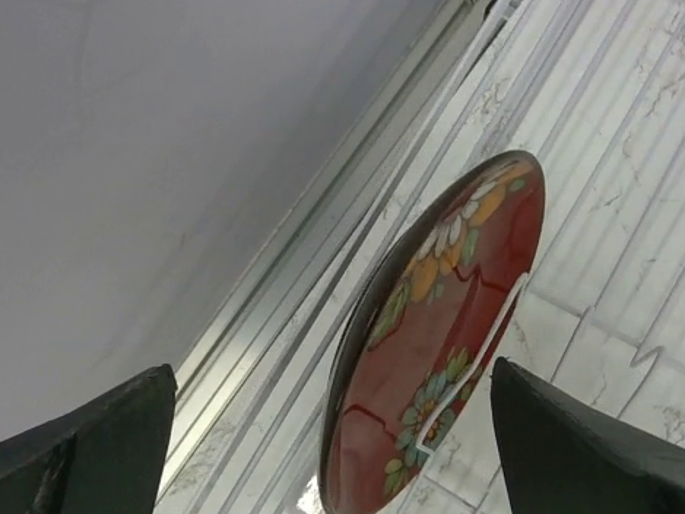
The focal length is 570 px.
In the image, the dish rack at x=641, y=72 is, relative to the darker red floral plate at x=427, y=323, on the right.
toward the dish rack at x=641, y=72, the camera-relative depth direction for the darker red floral plate at x=427, y=323: farther
Considering only the image's vertical axis, the way the darker red floral plate at x=427, y=323 lies from the dish rack at x=641, y=72 is down.
